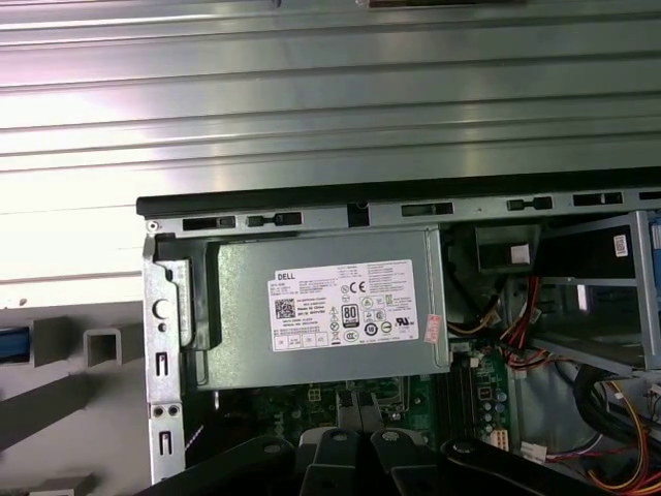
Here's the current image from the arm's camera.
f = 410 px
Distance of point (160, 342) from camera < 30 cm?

Yes

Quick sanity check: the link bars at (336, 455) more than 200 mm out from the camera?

No

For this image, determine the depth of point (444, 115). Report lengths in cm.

38 cm

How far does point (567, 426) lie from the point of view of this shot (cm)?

37 cm

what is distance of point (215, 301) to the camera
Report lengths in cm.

21 cm

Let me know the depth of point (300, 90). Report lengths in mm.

382 mm

